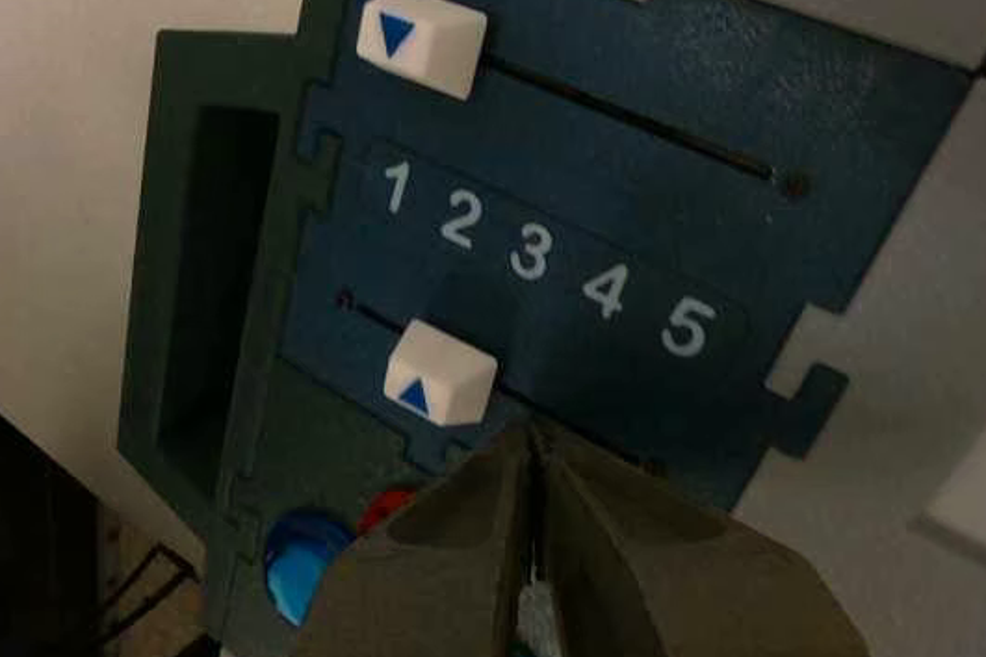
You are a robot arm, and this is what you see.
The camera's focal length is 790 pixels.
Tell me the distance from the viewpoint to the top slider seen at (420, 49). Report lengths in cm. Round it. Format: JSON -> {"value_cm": 12}
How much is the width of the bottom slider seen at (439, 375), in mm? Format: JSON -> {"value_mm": 20}
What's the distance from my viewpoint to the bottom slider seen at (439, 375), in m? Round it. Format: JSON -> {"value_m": 0.14}
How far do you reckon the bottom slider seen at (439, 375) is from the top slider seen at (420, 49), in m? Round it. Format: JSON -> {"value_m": 0.06}
